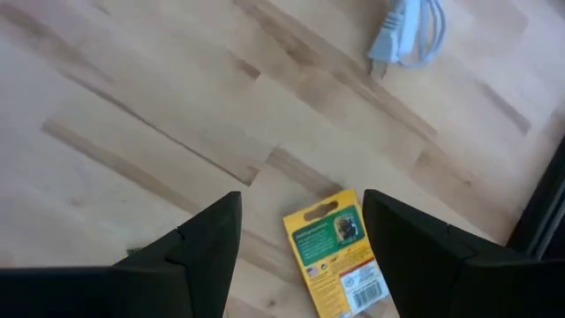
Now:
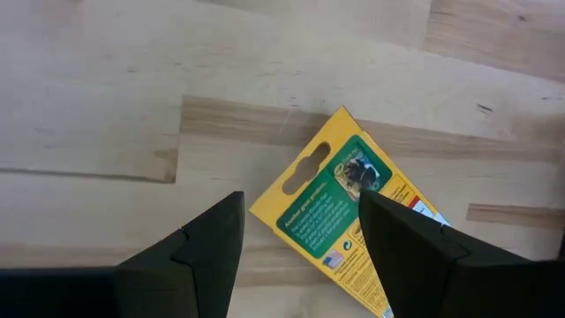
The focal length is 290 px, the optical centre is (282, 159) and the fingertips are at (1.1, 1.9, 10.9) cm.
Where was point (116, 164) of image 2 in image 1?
[226, 163]
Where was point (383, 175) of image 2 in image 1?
[359, 234]
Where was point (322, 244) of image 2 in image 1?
[310, 258]
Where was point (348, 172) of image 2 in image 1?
[341, 223]
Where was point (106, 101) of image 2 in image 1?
[239, 130]
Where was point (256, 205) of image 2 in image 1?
[287, 218]
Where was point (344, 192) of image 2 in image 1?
[335, 233]
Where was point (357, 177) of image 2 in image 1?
[345, 228]
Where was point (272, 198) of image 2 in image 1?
[296, 218]
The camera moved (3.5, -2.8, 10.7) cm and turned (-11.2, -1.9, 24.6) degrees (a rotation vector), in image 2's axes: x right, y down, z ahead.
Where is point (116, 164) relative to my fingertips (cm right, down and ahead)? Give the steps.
Match in image 1: (226, 163)
Lens distortion: small
Corrected for the turn = (226, 163) rotated by (11.2, 1.9, -24.6) degrees = (230, 129)
Disparity in x = 230 - 116 = 114 px
Pixels from centre = 230 - 282 = -52 px
Depth = (focal length · move right - pixels from centre · move ahead) / disparity = (290 · 3.5 - (-52) · 10.7) / 114 = (1015 - (-556.4)) / 114 = 1571.4 / 114 = 13.8 cm
Right of the camera = (x - centre x) · depth / focal length = (116 - 282) · 13.8 / 290 = -7.9 cm
Down from the camera = (y - centre y) · depth / focal length = (164 - 159) · 13.8 / 290 = 0.2 cm
From the fingertips = (right, down, depth) - fingertips = (-7.9, 0.2, 13.8) - (1.1, 1.9, 10.9) = (-9.0, -1.7, 2.9) cm
Between the fingers? no
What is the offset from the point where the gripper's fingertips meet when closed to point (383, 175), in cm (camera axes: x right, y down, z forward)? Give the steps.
Match in image 1: (359, 234)
Lens distortion: small
Corrected for the turn = (359, 234) rotated by (11.2, 1.9, -24.6) degrees = (380, 138)
Disparity in y = 138 - 175 = -37 px
Pixels from centre = 138 - 159 = -21 px
Depth = (focal length · move down - pixels from centre · move ahead) / disparity = (290 · (-2.8) - (-21) · 10.7) / (-37) = (-812 - (-224.7)) / (-37) = -587.3 / (-37) = 15.9 cm
Right of the camera = (x - centre x) · depth / focal length = (383 - 282) · 15.9 / 290 = 5.5 cm
Down from the camera = (y - centre y) · depth / focal length = (175 - 159) · 15.9 / 290 = 0.9 cm
From the fingertips = (right, down, depth) - fingertips = (5.5, 0.9, 15.9) - (1.1, 1.9, 10.9) = (4.4, -1.0, 5.0) cm
Between the fingers? no
